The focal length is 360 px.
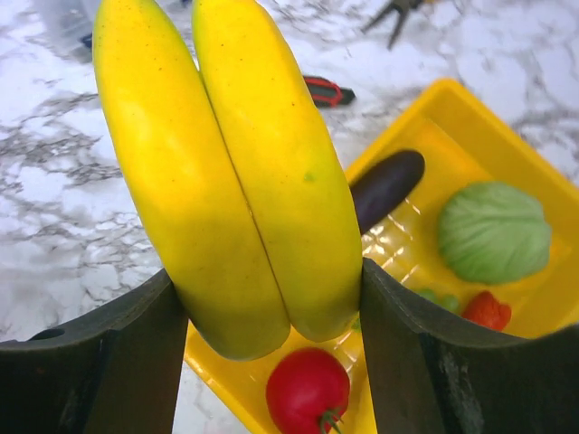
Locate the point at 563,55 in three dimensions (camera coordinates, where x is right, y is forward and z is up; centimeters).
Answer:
(32.1, 41.6, 19.4)

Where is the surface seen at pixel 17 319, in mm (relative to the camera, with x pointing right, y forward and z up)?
(-303, 388, -111)

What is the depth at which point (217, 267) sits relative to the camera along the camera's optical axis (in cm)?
11.3

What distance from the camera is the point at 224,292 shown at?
0.383 ft

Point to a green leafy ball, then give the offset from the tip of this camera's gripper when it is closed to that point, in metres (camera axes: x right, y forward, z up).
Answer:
[492,231], offset (0.182, 0.160, 0.009)

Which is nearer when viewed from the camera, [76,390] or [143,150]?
[76,390]

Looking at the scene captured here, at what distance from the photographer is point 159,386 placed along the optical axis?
0.099 meters

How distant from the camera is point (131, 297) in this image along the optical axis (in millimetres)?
100

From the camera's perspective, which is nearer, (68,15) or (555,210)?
(555,210)

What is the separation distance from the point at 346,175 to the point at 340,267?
0.226 m

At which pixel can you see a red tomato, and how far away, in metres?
(308,388), 0.308 metres

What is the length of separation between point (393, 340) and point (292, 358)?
0.257m

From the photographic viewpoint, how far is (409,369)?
0.263 feet

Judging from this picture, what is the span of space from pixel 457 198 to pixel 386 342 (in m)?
0.275

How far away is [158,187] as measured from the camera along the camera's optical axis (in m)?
0.103

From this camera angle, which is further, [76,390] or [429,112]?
[429,112]

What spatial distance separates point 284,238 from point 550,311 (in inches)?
13.60

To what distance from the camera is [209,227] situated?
0.354ft

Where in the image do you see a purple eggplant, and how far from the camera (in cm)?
(384,184), 35.2 cm

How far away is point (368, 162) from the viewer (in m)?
0.340
